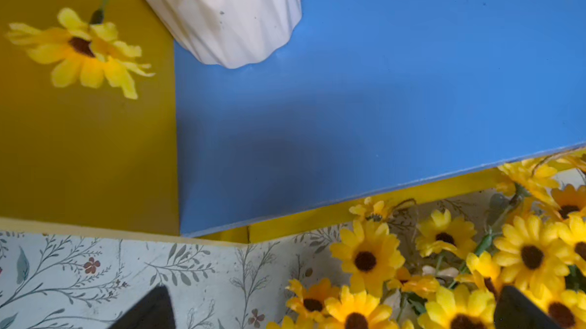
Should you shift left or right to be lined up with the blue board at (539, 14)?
It's right for the blue board at (539, 14).
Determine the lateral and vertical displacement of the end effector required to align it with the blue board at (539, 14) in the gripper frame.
Move the gripper 13.9 cm to the right and 4.5 cm up.
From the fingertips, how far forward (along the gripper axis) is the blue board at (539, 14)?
About 16.2 cm along the axis.
